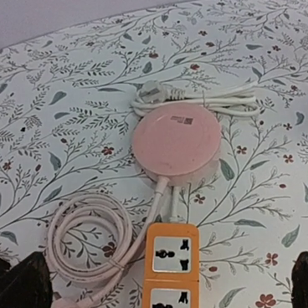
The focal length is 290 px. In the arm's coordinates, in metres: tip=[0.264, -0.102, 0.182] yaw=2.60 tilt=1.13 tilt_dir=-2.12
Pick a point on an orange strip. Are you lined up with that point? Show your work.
Orange strip: pixel (171, 285)
Where the gripper would land, going straight down: (167, 304)
Offset right in the image ≈ 0.003 m
Offset up in the image ≈ 0.018 m
Image right, in the arm's axes = (cos(yaw), sin(yaw)) = (cos(2.60), sin(2.60)) = (-0.857, 0.516)
Image up, in the arm's axes = (-sin(yaw), cos(yaw)) = (-0.516, -0.857)
Move = offset right × image right + offset up × image up = 0.003 × (-0.857, 0.516) + 0.018 × (-0.516, -0.857) = (-0.012, -0.014) m
Goal = tip + move = (0.264, -0.102) + (-0.012, -0.014) = (0.252, -0.116) m
Length of the move = √((-0.012)² + (-0.014)²) = 0.018 m
Lined up (within 0.02 m)? 0.018 < 0.02, so yes
